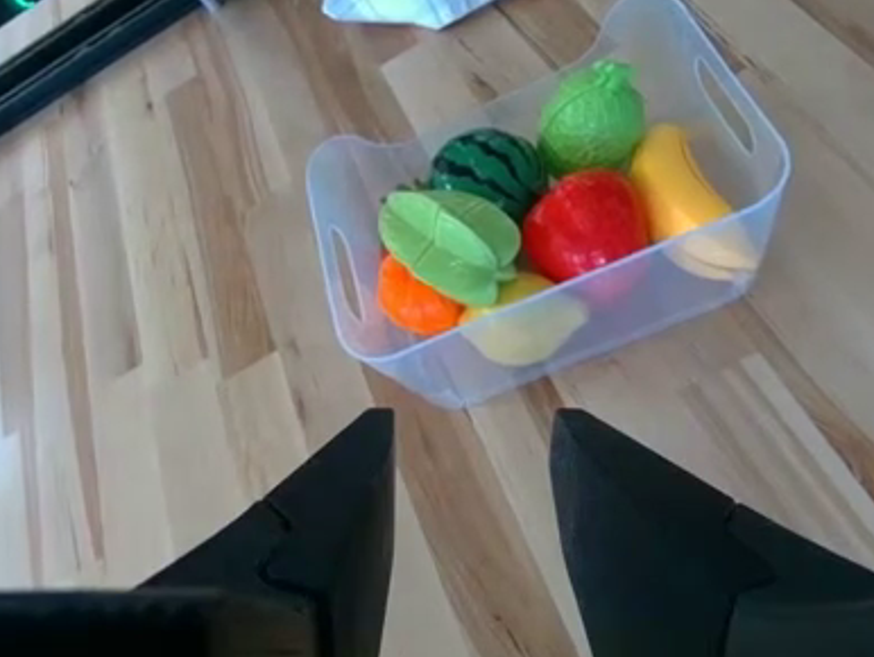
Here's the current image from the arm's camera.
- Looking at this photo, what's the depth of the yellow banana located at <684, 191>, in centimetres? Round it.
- about 33 cm
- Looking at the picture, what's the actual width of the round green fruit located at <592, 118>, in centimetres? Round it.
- about 5 cm
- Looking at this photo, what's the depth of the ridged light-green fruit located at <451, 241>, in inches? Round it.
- about 13 in
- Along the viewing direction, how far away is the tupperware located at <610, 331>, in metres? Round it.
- about 0.33 m
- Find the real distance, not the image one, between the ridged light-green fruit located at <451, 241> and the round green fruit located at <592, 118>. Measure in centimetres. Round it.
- about 9 cm
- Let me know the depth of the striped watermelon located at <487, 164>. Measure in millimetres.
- about 349 mm
